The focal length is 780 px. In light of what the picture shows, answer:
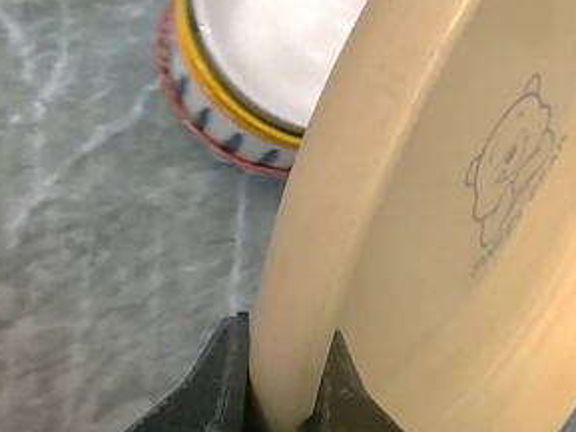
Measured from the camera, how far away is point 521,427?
0.730ft

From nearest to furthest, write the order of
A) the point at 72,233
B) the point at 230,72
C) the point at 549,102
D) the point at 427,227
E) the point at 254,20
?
the point at 427,227 < the point at 549,102 < the point at 230,72 < the point at 254,20 < the point at 72,233

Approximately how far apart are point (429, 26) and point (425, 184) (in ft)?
0.226

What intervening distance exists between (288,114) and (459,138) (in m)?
0.168

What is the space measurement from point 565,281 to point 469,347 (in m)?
0.043

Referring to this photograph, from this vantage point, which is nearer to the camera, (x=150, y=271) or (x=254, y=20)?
(x=254, y=20)

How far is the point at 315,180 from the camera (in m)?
0.099

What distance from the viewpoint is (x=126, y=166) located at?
40.9 centimetres

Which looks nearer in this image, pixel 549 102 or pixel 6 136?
pixel 549 102

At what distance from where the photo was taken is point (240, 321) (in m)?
0.145

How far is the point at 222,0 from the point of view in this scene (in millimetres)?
333

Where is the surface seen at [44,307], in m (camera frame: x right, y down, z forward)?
(-0.116, 0.044, 0.375)

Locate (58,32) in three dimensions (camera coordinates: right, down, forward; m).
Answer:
(-0.121, -0.096, 0.421)

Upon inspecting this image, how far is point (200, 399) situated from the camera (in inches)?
4.12

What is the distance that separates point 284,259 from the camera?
0.338 ft

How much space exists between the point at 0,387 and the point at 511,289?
24.7cm

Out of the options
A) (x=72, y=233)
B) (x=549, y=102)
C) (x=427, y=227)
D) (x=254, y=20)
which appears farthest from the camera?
(x=72, y=233)

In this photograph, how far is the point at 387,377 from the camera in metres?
0.181

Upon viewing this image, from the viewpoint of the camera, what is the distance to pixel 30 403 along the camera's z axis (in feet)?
1.183

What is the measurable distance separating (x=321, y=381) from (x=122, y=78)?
0.341 meters

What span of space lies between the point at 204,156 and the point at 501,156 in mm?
260

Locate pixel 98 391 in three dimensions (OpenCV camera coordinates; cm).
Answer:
(-9.0, 8.3, 37.1)

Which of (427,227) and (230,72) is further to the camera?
(230,72)
